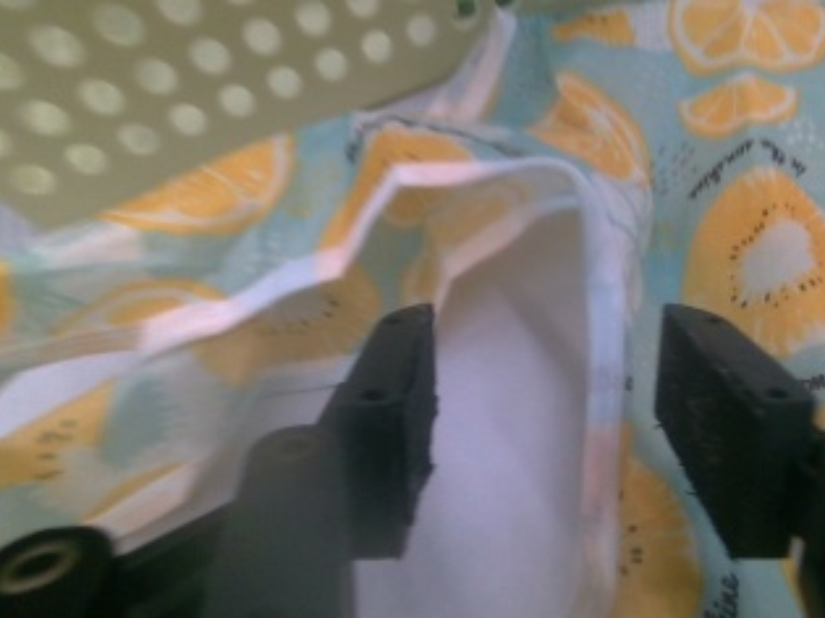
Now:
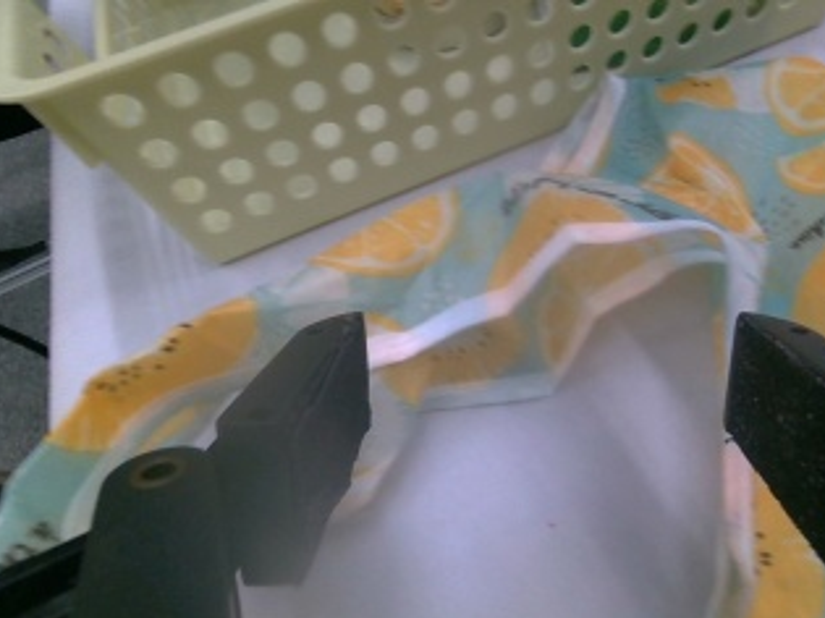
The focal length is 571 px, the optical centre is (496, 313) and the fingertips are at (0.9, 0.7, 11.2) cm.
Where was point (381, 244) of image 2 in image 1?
[192, 197]
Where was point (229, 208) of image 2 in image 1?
[46, 164]
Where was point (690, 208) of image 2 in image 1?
[567, 151]
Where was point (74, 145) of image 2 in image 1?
out of view
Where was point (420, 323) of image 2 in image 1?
[241, 289]
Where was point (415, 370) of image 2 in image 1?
[237, 346]
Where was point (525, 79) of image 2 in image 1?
[396, 14]
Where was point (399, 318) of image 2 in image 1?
[217, 284]
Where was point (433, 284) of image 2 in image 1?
[260, 243]
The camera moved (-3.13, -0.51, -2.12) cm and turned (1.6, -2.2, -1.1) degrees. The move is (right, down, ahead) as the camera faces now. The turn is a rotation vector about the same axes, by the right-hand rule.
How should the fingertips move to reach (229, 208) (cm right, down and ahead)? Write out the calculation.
In image 1: (46, 164)
Lens distortion: small
Without the rotation = (46, 164) rotated by (-1.6, 2.2, 1.1) degrees = (86, 177)
Disparity in x = 86 − 229 = -143 px
Pixels from centre = 86 − 496 = -410 px
Depth = (focal length × move right − pixels from centre × move ahead) ÷ disparity = (571 × (-3.13) − (-410) × (-2.12)) ÷ (-143) = (-1787.23 − 869.2) ÷ (-143) = -2656.43 ÷ (-143) = 18.6 cm
Right of the camera = (x − centre x) × depth ÷ focal length = (229 − 496) × 18.6 ÷ 571 = -8.7 cm
Down from the camera = (y − centre y) × depth ÷ focal length = (208 − 313) × 18.6 ÷ 571 = -3.4 cm
Offset = (right, down, depth) − fingertips = (-8.7, -3.4, 18.6) − (0.9, 0.7, 11.2) = (-9.6, -4.1, 7.4) cm
Would closing now pinch that exact spot? no
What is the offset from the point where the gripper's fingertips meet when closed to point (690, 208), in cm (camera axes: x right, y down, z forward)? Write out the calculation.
In image 1: (567, 151)
Lens distortion: small
Without the rotation = (567, 151) rotated by (-1.6, 2.2, 1.1) degrees = (592, 169)
Disparity in x = 592 − 690 = -98 px
Pixels from centre = 592 − 496 = 96 px
Depth = (focal length × move right − pixels from centre × move ahead) ÷ disparity = (571 × (-3.13) − 96 × (-2.12)) ÷ (-98) = (-1787.23 − (-203.52)) ÷ (-98) = -1583.71 ÷ (-98) = 16.2 cm
Right of the camera = (x − centre x) × depth ÷ focal length = (690 − 496) × 16.2 ÷ 571 = 5.5 cm
Down from the camera = (y − centre y) × depth ÷ focal length = (208 − 313) × 16.2 ÷ 571 = -3.0 cm
Offset = (right, down, depth) − fingertips = (5.5, -3.0, 16.2) − (0.9, 0.7, 11.2) = (4.6, -3.7, 5.0) cm
Would closing now pinch that exact spot? no
